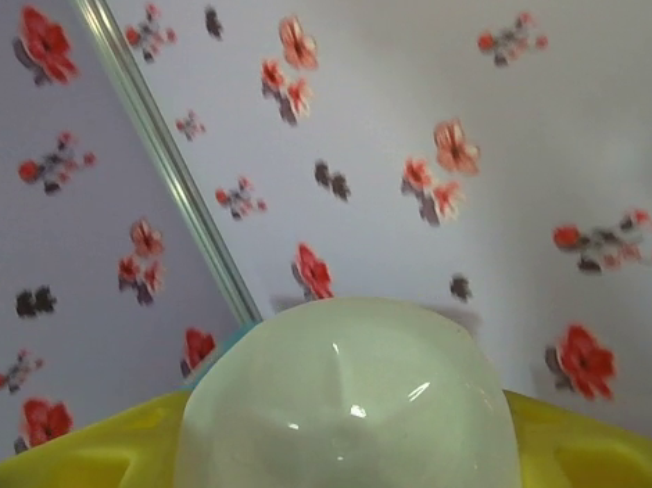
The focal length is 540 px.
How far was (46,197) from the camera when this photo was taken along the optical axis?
2.663 ft

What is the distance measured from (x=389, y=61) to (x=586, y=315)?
0.382 m

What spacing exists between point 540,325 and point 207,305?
59.5 centimetres

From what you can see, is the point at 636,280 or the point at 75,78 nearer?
the point at 636,280

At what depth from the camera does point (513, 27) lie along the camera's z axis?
0.522m

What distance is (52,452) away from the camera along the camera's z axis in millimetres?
73

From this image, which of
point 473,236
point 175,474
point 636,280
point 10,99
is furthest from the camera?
point 10,99

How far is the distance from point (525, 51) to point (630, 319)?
32.6cm

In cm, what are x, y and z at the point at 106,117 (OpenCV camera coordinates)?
(-36.3, -20.9, 88.0)

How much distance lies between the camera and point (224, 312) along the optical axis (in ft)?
3.439

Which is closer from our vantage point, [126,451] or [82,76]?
[126,451]

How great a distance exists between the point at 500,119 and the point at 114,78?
63.9cm

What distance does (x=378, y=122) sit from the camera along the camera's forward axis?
676 mm

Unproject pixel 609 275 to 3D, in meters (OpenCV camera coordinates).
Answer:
(0.317, 0.035, 0.600)

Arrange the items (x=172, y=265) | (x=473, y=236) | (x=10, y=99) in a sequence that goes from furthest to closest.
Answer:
(x=172, y=265) > (x=10, y=99) > (x=473, y=236)

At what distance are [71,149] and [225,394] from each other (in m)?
0.859

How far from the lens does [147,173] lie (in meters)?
0.935

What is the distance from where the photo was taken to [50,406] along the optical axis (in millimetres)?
817

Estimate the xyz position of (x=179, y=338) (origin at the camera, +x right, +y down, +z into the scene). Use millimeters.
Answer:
(-261, 168, 979)

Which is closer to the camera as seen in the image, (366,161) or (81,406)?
(366,161)

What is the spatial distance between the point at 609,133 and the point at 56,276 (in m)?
0.768

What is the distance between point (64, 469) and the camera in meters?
0.073

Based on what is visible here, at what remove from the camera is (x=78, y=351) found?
2.781 ft
